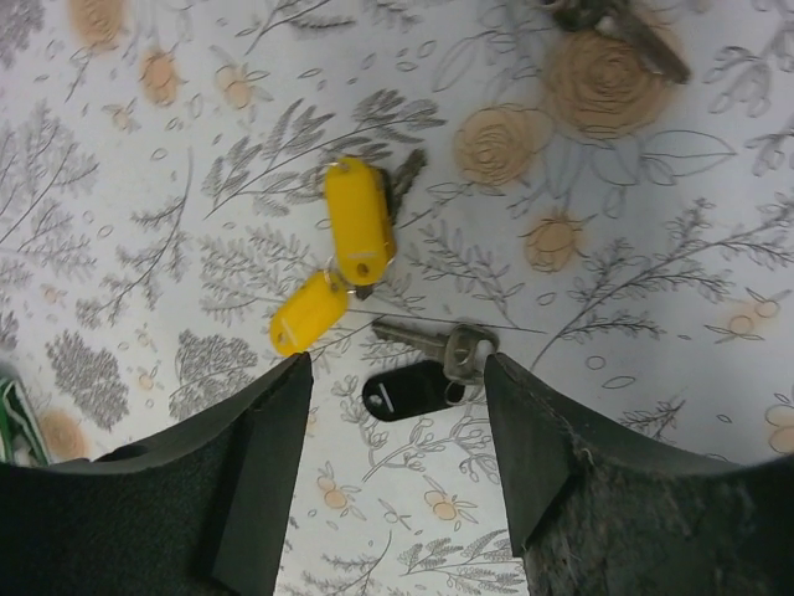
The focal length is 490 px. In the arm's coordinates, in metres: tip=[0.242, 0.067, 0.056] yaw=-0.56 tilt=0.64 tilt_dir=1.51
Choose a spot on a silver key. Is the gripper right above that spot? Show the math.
Silver key: at (453, 350)
Spot straight below the gripper: (442, 312)
Error right in the picture ≈ 0.005 m
Error up in the picture ≈ -0.014 m
Picture right, in the arm's axes = (cos(yaw), sin(yaw)) = (cos(-0.56), sin(-0.56)) = (0.847, -0.531)
Picture up, in the arm's axes = (-sin(yaw), cos(yaw)) = (0.531, 0.847)
Move = error right * picture right + error up * picture up = 0.005 * (0.847, -0.531) + (-0.014) * (0.531, 0.847) = (-0.003, -0.015) m
Target = tip + move = (0.242, 0.067) + (-0.003, -0.015) = (0.239, 0.052) m
Distance to move = sqrt((-0.003)^2 + (-0.015)^2) = 0.015 m
Lined up (within 0.02 m)? 0.015 < 0.02, so yes
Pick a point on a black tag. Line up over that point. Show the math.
Black tag: at (414, 390)
Spot straight below the gripper: (442, 312)
Error right in the picture ≈ -0.010 m
Error up in the picture ≈ -0.035 m
Picture right, in the arm's axes = (cos(yaw), sin(yaw)) = (cos(-0.56), sin(-0.56)) = (0.847, -0.531)
Picture up, in the arm's axes = (-sin(yaw), cos(yaw)) = (0.531, 0.847)
Move = error right * picture right + error up * picture up = -0.010 * (0.847, -0.531) + (-0.035) * (0.531, 0.847) = (-0.027, -0.024) m
Target = tip + move = (0.242, 0.067) + (-0.027, -0.024) = (0.215, 0.043) m
Distance to move = sqrt((-0.027)^2 + (-0.024)^2) = 0.036 m
Lined up before the move (within 0.02 m)? 0.036 >= 0.02, so no
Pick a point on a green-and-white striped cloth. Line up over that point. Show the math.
Green-and-white striped cloth: at (22, 447)
Spot straight below the gripper: (442, 312)
Error right in the picture ≈ -0.270 m
Error up in the picture ≈ -0.117 m
Picture right, in the arm's axes = (cos(yaw), sin(yaw)) = (cos(-0.56), sin(-0.56)) = (0.847, -0.531)
Picture up, in the arm's axes = (-sin(yaw), cos(yaw)) = (0.531, 0.847)
Move = error right * picture right + error up * picture up = -0.270 * (0.847, -0.531) + (-0.117) * (0.531, 0.847) = (-0.291, 0.044) m
Target = tip + move = (0.242, 0.067) + (-0.291, 0.044) = (-0.049, 0.111) m
Distance to move = sqrt((-0.291)^2 + 0.044^2) = 0.294 m
Lined up before the move (within 0.02 m)? 0.294 >= 0.02, so no
